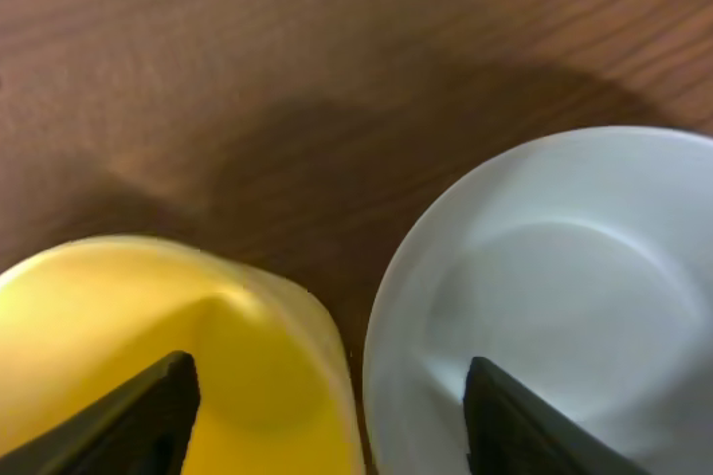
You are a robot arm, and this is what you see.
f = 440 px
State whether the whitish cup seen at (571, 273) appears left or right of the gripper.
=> right
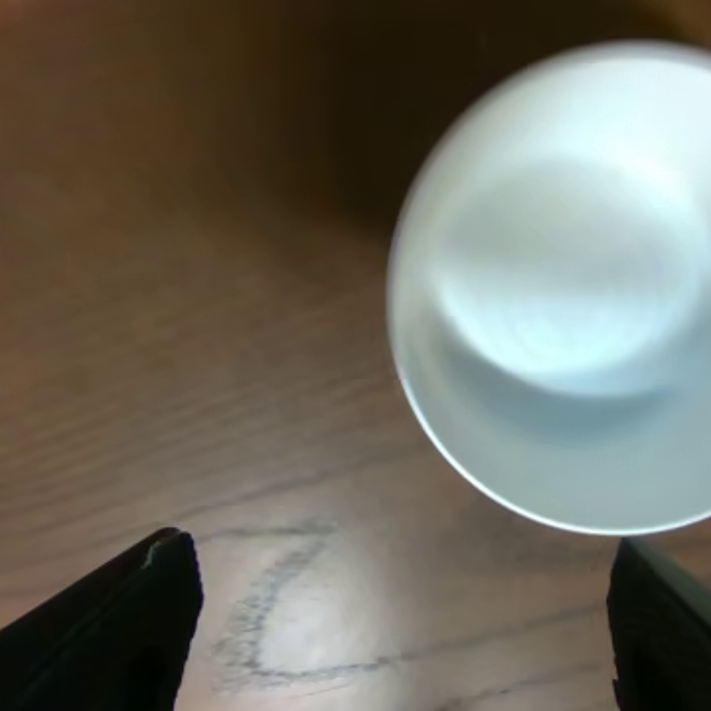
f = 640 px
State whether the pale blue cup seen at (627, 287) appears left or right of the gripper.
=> right
